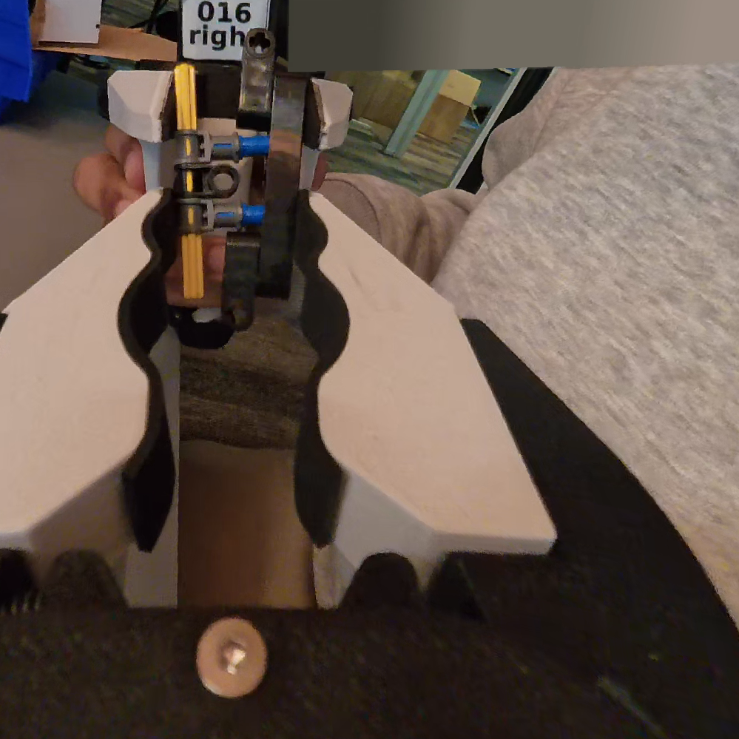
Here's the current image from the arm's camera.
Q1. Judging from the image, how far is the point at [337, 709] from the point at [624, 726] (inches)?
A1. 0.9

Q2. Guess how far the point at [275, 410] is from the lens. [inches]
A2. 41.0

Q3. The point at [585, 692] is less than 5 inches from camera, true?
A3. yes

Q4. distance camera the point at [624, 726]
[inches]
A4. 2.3

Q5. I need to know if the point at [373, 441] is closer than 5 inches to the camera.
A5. yes

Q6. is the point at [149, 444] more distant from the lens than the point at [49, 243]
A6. no

